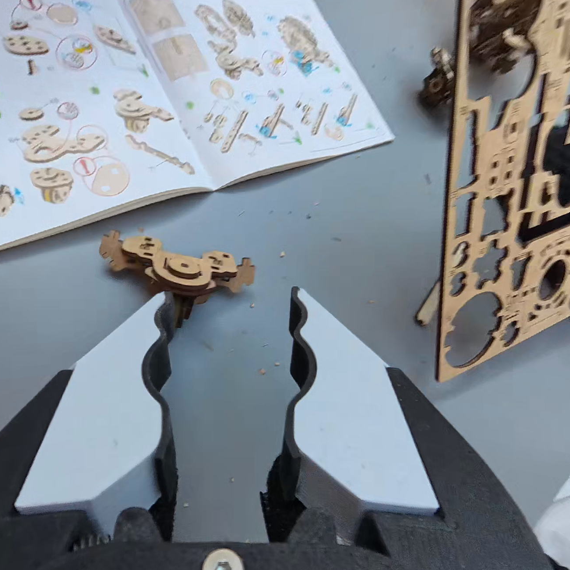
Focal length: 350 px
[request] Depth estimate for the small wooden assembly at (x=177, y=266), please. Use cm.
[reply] 15.6 centimeters
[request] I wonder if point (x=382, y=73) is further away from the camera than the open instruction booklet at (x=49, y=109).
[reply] Yes
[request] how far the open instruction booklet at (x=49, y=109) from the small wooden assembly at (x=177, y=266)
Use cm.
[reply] 10.7 centimeters
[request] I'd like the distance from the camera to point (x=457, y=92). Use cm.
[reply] 15.8 centimeters
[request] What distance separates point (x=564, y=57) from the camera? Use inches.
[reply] 7.1 inches
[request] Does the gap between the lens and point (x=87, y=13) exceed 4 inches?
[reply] Yes
